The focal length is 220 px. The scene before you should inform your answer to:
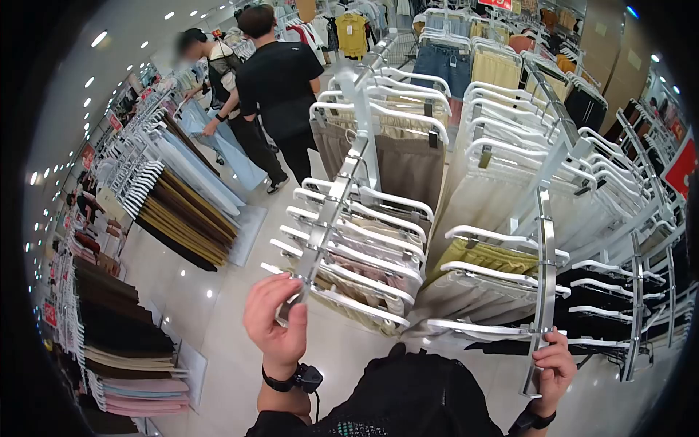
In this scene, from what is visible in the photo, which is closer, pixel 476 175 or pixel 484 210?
pixel 476 175

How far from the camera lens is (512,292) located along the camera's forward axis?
444mm

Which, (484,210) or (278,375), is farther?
(484,210)

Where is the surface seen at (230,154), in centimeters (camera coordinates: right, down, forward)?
(-94.1, -49.2, 131.9)

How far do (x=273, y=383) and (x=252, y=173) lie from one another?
1592mm

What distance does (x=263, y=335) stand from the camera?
8.98 inches

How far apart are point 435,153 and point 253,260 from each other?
1.72 metres

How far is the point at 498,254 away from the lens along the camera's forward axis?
47.2cm

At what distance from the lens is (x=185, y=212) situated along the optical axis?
1.10 m

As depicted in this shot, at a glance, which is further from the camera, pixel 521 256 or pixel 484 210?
pixel 484 210

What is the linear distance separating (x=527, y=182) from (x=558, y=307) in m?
0.35

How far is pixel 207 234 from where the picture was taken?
130.1 centimetres

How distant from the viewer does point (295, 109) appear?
1.11m

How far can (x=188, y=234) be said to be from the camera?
1157 mm

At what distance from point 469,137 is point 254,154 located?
5.404ft

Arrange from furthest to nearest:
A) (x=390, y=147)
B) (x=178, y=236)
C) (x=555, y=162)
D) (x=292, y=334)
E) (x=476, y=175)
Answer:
1. (x=178, y=236)
2. (x=390, y=147)
3. (x=476, y=175)
4. (x=555, y=162)
5. (x=292, y=334)

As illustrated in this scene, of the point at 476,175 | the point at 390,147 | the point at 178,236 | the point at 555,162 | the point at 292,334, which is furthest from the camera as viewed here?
the point at 178,236

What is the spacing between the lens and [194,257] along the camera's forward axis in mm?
1280

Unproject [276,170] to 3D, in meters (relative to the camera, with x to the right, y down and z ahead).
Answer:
(-0.852, -0.522, 2.011)

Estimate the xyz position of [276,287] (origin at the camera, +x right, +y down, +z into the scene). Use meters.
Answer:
(-0.108, 0.079, 0.254)

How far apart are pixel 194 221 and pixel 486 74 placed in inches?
88.25

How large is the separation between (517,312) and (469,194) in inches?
18.15

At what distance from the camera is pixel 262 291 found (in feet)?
0.82
